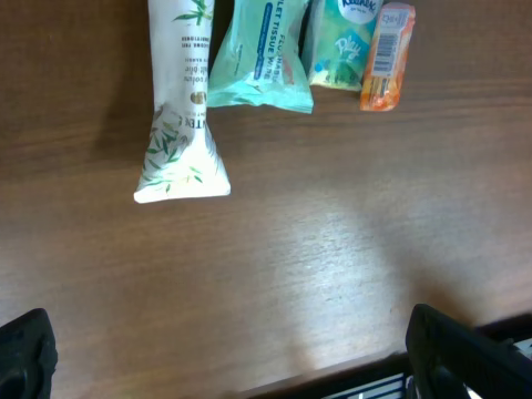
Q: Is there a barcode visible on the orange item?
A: Yes, there is a barcode on its white label.
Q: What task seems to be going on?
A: It looks like small packaged items are being lined up or picked up on a table, though the exact task isn't clear.
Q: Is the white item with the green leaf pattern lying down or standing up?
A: It is lying down flat on the brown surface.
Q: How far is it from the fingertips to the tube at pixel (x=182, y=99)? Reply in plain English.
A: The gap between the jaw tips and the tube at pixel (x=182, y=99) is about 6.8 inches.
